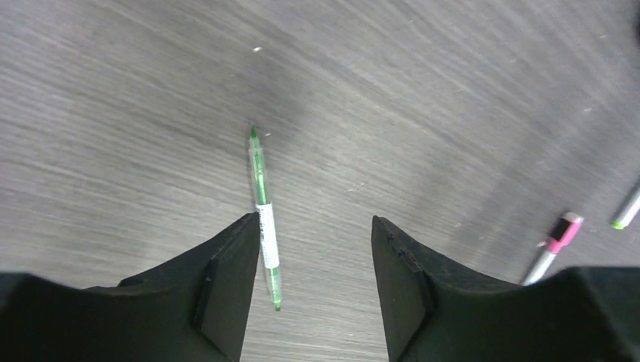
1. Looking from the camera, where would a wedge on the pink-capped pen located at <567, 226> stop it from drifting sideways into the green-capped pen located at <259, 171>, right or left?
left
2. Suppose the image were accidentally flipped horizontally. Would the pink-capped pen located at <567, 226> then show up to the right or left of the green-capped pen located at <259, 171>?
left
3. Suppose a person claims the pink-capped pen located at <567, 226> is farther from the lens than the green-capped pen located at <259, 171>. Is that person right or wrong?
right
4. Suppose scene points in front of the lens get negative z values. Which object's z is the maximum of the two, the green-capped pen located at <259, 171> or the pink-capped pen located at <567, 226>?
the green-capped pen
